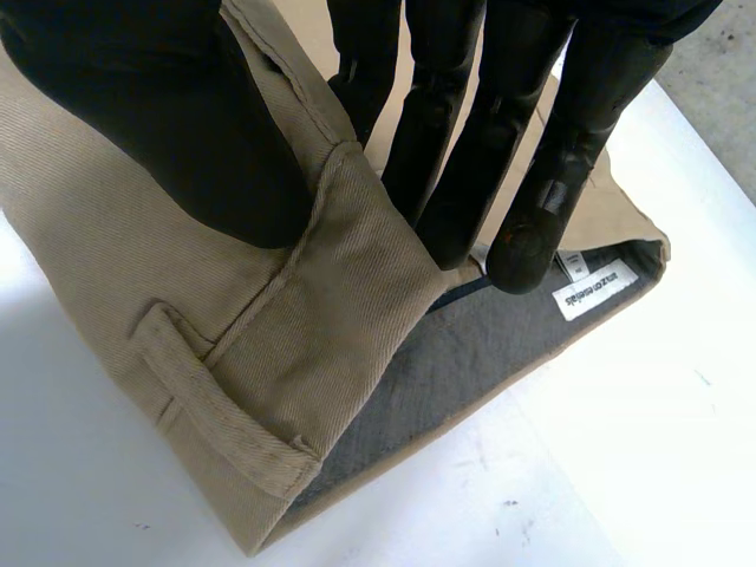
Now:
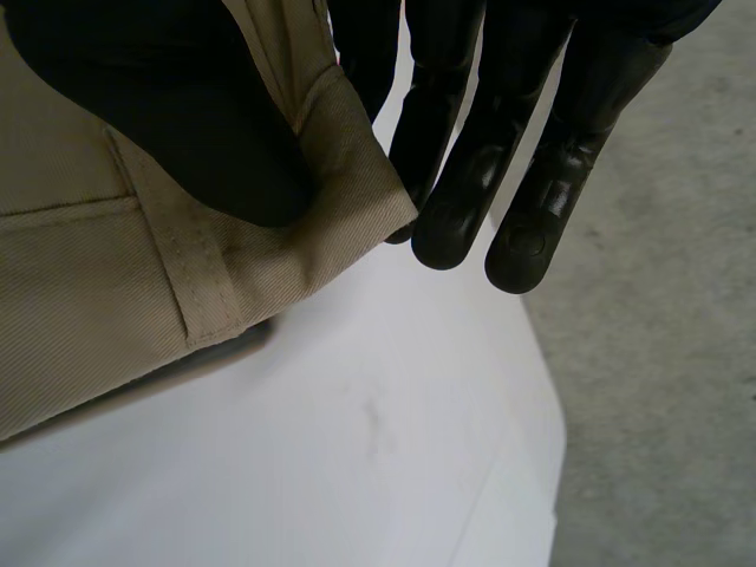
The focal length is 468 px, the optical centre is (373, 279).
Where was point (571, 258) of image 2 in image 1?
out of view
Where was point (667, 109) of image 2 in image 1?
out of view
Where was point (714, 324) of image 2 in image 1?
out of view
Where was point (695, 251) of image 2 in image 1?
out of view
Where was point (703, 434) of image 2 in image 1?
out of view
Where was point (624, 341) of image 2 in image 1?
out of view
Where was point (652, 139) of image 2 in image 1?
out of view
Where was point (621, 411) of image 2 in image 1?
out of view
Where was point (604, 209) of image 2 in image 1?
out of view
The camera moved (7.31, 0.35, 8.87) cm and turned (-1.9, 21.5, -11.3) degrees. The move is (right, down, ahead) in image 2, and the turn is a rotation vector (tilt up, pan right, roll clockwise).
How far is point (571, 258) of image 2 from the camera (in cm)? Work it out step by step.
Match in image 1: out of view, so can't triangulate
Depth ≈ 56.4 cm
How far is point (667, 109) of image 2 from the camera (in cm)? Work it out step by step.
Match in image 1: out of view, so can't triangulate
Depth ≈ 48.0 cm
